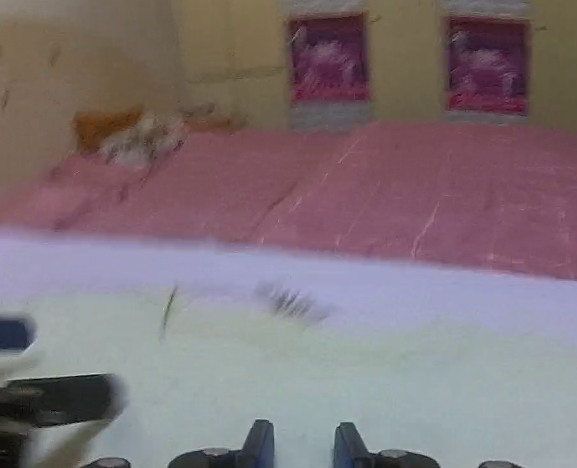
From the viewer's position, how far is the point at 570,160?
1.24 metres

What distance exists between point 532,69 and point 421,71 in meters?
0.50

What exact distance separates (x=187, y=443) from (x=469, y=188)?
3.341 ft

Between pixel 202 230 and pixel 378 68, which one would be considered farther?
pixel 378 68

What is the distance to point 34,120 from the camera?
4.774 feet

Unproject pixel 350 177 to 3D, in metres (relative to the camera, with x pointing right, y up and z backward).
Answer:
(0.150, 0.142, -1.169)

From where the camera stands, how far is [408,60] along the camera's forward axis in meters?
2.01

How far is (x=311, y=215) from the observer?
0.97m

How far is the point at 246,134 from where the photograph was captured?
6.278 feet

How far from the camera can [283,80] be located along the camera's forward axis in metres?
2.25

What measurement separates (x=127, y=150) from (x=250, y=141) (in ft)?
1.50

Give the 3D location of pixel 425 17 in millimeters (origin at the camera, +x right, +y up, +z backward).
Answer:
(577, 977, -1901)

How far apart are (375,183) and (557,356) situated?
0.95 metres

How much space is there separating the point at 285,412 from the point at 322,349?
1.49 inches

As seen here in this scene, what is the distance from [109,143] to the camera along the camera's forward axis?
166.9 cm

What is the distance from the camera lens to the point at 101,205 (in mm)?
1317

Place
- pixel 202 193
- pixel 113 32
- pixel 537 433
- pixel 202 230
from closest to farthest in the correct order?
pixel 537 433
pixel 202 230
pixel 202 193
pixel 113 32

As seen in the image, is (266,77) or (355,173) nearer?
(355,173)

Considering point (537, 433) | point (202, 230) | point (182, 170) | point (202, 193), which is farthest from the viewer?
point (182, 170)

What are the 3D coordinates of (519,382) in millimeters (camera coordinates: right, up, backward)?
(94, -57, -171)

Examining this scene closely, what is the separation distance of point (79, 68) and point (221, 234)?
3.698 ft

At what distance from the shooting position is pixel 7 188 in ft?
4.47

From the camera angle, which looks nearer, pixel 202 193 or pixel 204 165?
pixel 202 193
